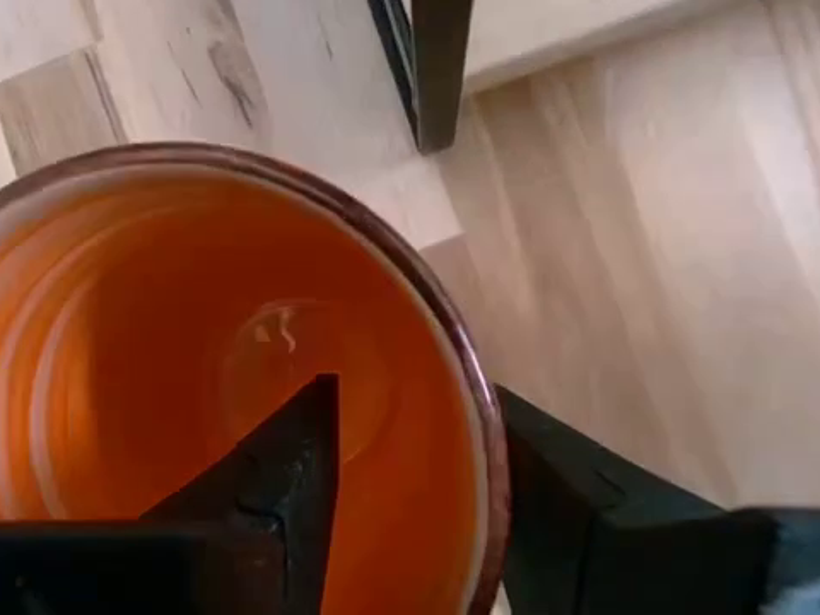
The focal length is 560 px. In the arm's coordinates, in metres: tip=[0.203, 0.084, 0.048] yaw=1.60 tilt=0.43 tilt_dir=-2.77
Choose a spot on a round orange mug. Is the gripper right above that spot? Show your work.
Round orange mug: pixel (166, 279)
Where the gripper would land: (418, 379)
Offset right in the picture ≈ -0.052 m
Offset up in the picture ≈ 0.025 m
Picture right, in the arm's axes = (cos(yaw), sin(yaw)) = (cos(1.60), sin(1.60)) = (-0.029, 1.000)
Picture up, in the arm's axes = (-sin(yaw), cos(yaw)) = (-1.000, -0.029)
Move = offset right · picture right + offset up · picture up = -0.052 · (-0.029, 1.000) + 0.025 · (-1.000, -0.029) = (-0.023, -0.053) m
New position = tip + move = (0.203, 0.084) + (-0.023, -0.053) = (0.180, 0.031) m
Length of the move = √((-0.023)² + (-0.053)²) = 0.058 m
Lined up (within 0.02 m)? 0.058 ≥ 0.02, so no
